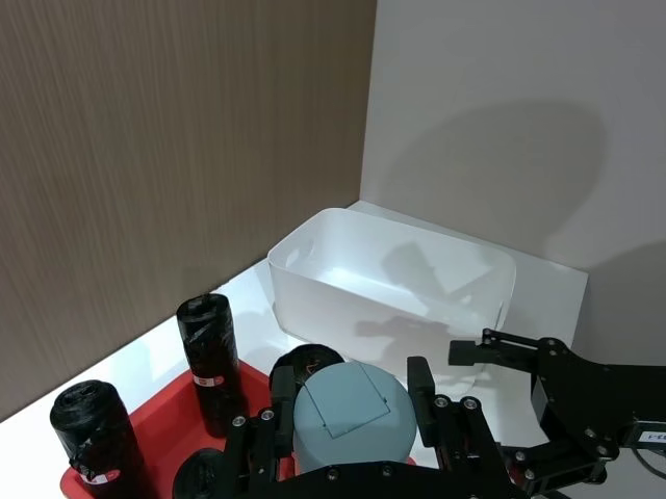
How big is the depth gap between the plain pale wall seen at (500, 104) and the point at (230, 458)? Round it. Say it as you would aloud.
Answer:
fifty-six centimetres
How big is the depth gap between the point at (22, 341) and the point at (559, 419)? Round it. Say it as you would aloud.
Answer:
twenty-one centimetres
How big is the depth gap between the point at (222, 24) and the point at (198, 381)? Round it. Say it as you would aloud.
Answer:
twelve centimetres
